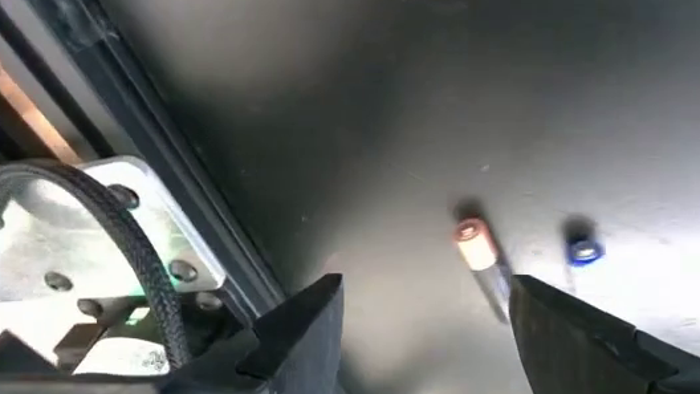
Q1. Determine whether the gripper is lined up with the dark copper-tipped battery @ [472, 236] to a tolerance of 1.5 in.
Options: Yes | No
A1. Yes

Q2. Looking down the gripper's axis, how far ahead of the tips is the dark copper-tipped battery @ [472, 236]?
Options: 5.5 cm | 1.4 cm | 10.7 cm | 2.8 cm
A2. 2.8 cm

